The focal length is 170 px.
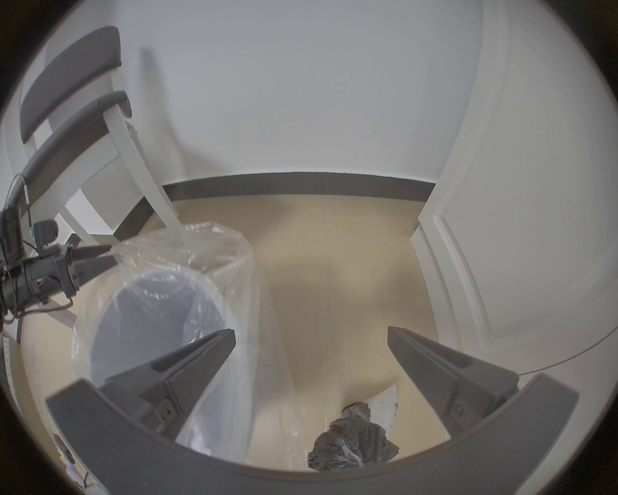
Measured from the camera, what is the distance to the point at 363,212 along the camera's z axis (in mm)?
549

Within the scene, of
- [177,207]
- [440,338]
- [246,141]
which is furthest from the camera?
[177,207]

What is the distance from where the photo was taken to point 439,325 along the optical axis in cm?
30.1

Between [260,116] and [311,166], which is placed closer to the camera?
[260,116]

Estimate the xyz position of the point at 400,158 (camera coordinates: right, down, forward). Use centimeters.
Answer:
(30.2, -29.4, 46.9)

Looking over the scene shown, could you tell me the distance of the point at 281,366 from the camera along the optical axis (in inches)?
11.31

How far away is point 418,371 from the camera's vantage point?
0.190 ft

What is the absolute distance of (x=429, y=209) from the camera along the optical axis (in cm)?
34.7

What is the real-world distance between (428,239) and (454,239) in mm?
87

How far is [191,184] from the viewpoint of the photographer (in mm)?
571

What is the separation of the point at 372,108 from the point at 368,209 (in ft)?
1.06

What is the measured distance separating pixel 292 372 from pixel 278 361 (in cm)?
3.5

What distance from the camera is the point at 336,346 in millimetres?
310

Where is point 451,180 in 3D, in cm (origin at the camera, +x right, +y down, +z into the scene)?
(29.1, -13.6, 26.1)

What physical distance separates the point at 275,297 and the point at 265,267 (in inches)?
3.41

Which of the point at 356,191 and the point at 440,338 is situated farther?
the point at 356,191

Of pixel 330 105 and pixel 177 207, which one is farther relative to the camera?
pixel 177 207

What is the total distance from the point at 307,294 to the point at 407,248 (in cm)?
32.3

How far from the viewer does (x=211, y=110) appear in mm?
367

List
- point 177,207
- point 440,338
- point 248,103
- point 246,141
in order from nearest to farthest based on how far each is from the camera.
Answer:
1. point 440,338
2. point 248,103
3. point 246,141
4. point 177,207

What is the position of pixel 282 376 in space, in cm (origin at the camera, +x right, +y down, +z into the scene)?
(-5.3, 25.3, 27.4)

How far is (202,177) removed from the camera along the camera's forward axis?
0.56m

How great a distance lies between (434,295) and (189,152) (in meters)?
0.88
